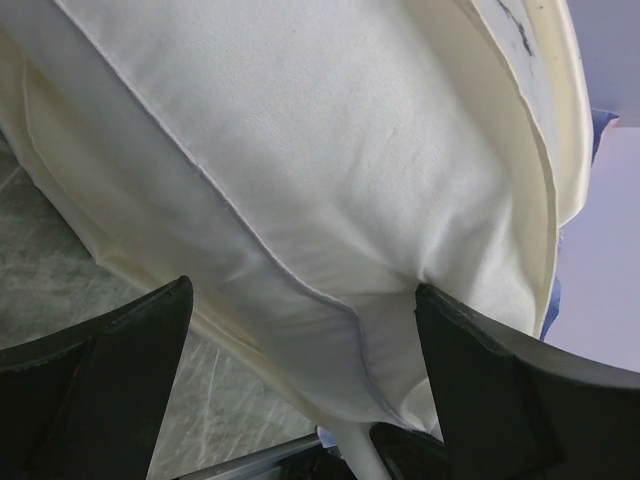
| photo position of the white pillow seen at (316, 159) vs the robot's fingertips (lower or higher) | Higher. |
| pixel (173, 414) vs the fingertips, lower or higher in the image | Lower. |
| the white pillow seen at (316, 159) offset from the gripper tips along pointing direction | 1.7 centimeters. |
